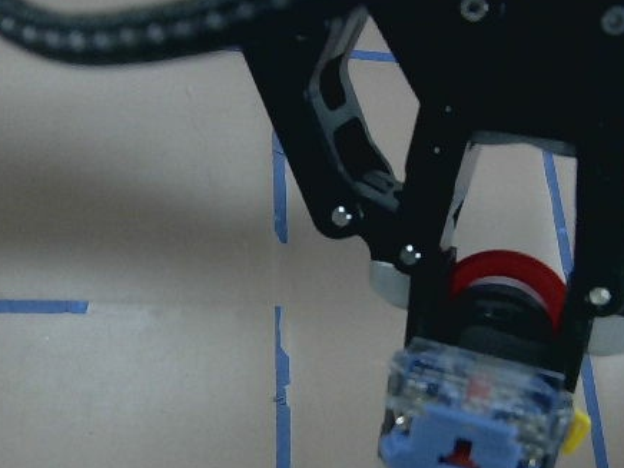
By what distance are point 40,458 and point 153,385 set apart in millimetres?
83

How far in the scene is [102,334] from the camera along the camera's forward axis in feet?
1.55

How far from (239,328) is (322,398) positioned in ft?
0.26

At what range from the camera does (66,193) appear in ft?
1.68

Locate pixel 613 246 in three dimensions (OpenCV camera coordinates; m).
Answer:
(0.079, 0.003, 0.171)

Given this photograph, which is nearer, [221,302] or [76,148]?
[221,302]

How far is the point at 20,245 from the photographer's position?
1.615 ft

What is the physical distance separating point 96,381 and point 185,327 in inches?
2.73

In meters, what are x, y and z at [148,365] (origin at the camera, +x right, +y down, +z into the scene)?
(-0.114, 0.092, 0.466)

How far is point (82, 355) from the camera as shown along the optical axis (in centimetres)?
46.4

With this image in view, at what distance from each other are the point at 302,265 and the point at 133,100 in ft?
0.64

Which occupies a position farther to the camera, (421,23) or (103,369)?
(103,369)

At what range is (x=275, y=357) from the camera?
0.48 metres

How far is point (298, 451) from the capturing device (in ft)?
1.49

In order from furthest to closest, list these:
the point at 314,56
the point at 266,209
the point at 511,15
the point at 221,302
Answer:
1. the point at 266,209
2. the point at 221,302
3. the point at 314,56
4. the point at 511,15

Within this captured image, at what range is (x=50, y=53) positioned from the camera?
0.616ft

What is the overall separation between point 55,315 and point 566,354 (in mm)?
383

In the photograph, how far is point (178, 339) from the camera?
1.564ft

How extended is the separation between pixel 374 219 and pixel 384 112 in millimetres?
402

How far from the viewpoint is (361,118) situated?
0.644 feet

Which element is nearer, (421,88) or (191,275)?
(421,88)

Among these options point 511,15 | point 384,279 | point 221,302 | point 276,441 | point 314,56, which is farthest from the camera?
point 221,302

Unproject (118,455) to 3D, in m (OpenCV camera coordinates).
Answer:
(-0.128, 0.147, 0.440)
